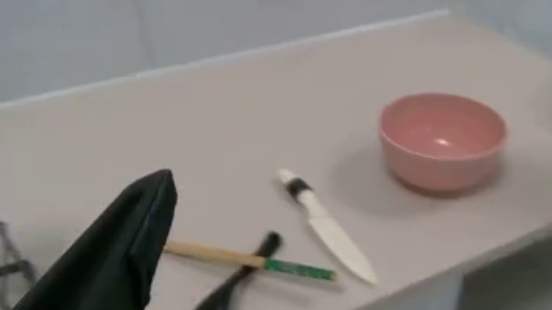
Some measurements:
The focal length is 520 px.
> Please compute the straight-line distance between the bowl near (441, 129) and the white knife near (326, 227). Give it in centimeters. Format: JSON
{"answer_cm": 21.5}
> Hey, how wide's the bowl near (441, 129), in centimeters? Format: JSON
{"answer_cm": 14.2}
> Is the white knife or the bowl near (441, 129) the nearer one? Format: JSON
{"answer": "white knife"}
